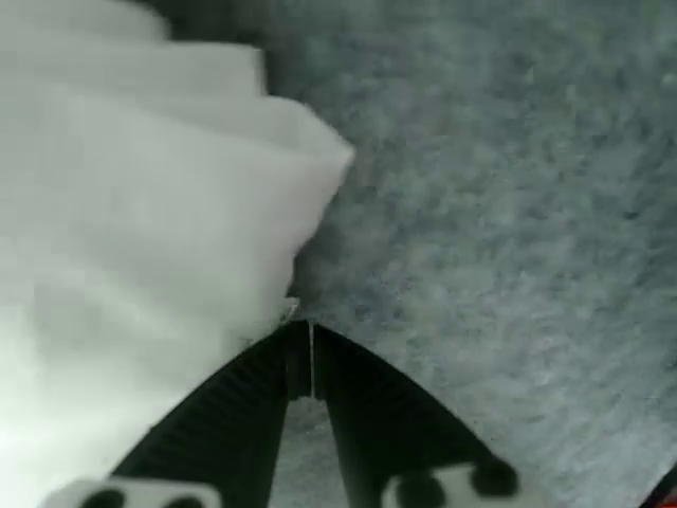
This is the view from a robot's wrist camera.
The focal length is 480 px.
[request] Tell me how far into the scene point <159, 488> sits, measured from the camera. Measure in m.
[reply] 0.073 metres
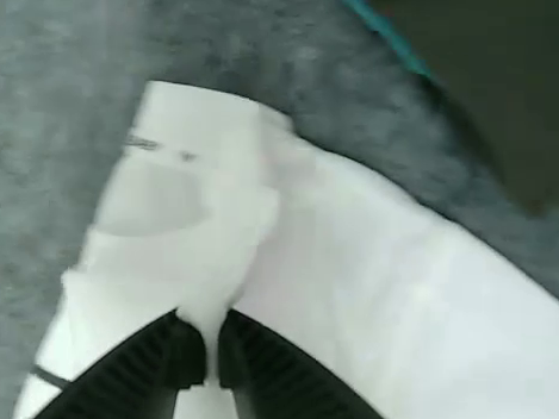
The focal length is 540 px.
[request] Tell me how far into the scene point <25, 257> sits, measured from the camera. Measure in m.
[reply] 0.173 metres
